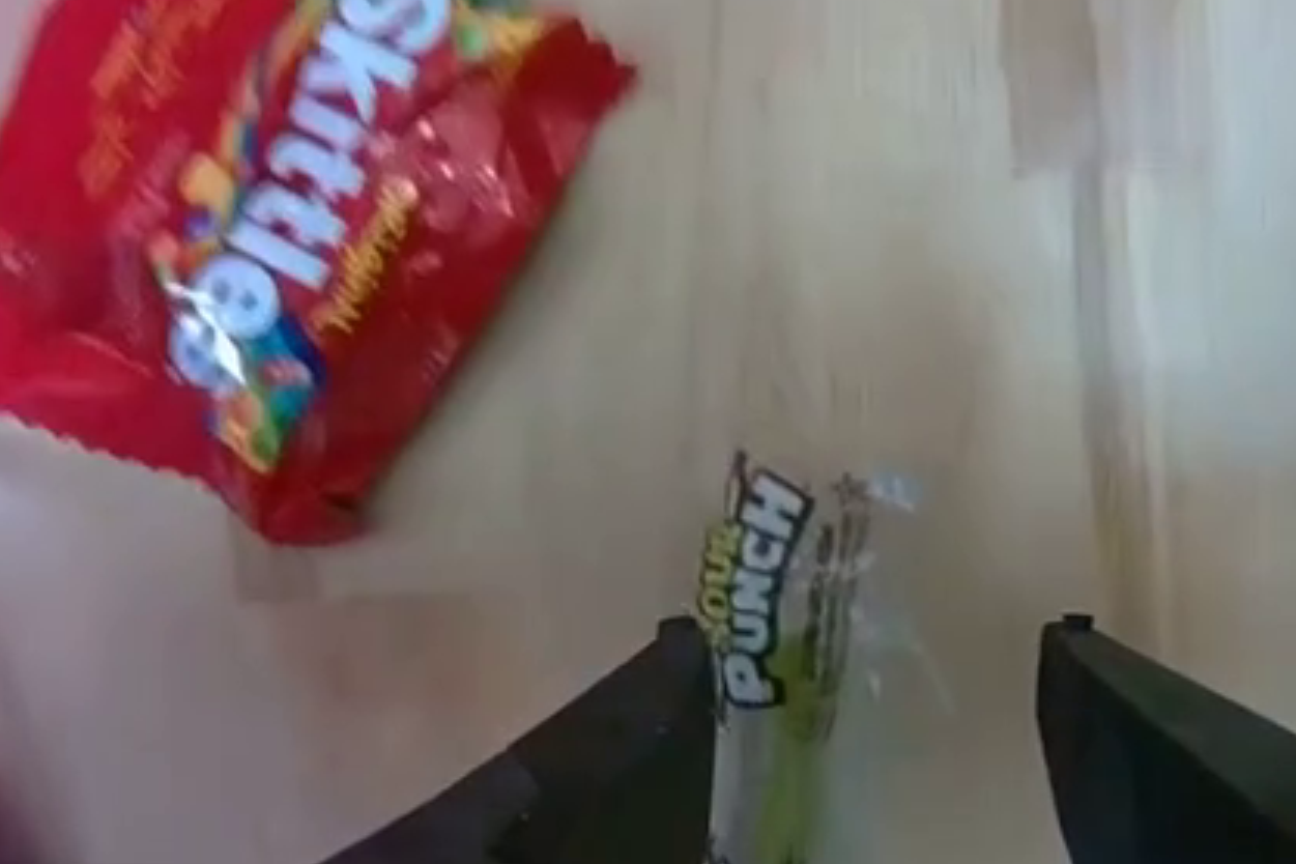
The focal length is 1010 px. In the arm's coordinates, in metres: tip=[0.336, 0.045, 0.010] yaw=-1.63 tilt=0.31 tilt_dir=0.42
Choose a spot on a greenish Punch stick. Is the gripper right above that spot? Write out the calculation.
Greenish Punch stick: at (775, 610)
Spot straight below the gripper: (889, 633)
Offset right in the picture ≈ -0.013 m
Offset up in the picture ≈ 0.003 m
Picture right, in the arm's axes = (cos(yaw), sin(yaw)) = (cos(-1.63), sin(-1.63)) = (-0.059, -0.998)
Picture up, in the arm's axes = (-sin(yaw), cos(yaw)) = (0.998, -0.059)
Move = offset right * picture right + offset up * picture up = -0.013 * (-0.059, -0.998) + 0.003 * (0.998, -0.059) = (0.004, 0.013) m
Goal = tip + move = (0.336, 0.045) + (0.004, 0.013) = (0.340, 0.058) m
Length of the move = sqrt(0.004^2 + 0.013^2) = 0.014 m
Lined up (within 0.02 m)? 0.014 < 0.02, so yes
